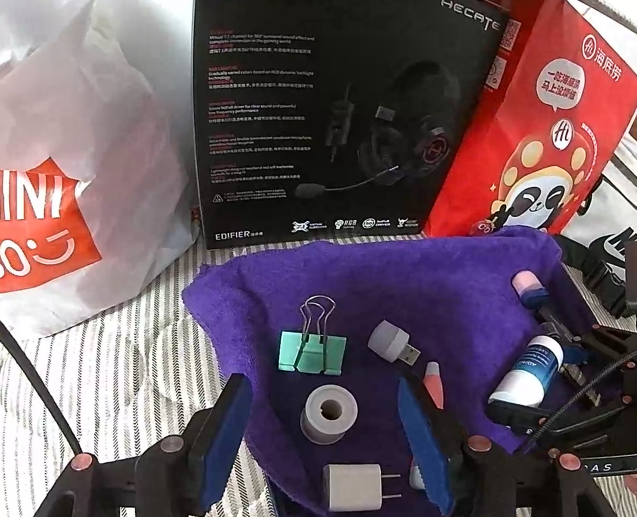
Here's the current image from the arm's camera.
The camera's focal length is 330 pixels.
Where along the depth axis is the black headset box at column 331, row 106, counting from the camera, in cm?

About 19.9cm.

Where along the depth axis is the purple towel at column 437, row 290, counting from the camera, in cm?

About 26.4cm.

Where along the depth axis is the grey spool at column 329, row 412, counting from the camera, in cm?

About 16.6cm.

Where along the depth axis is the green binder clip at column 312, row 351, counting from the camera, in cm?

About 19.7cm.

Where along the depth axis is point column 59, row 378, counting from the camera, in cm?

About 16.8cm.

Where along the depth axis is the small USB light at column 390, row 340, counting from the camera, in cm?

About 20.4cm.

